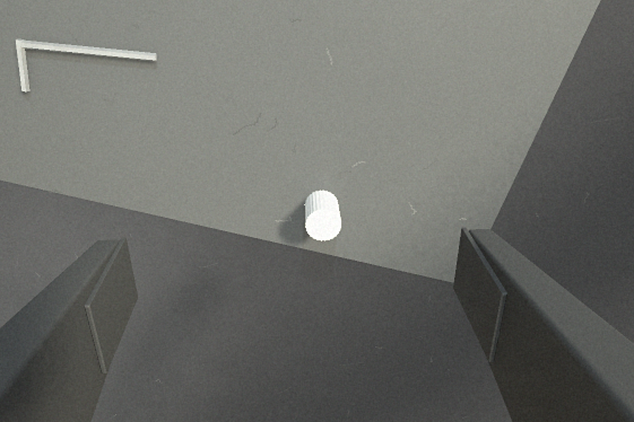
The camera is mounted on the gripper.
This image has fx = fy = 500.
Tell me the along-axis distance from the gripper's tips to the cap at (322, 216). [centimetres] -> 9.8 cm ahead.
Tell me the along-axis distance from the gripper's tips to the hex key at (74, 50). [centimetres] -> 11.8 cm ahead.
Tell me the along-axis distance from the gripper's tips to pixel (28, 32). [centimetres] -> 12.2 cm ahead.
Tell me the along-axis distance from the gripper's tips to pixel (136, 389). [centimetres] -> 11.6 cm ahead.
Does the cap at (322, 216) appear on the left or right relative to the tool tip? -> Looks like right.
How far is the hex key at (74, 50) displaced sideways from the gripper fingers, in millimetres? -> About 89 mm left.
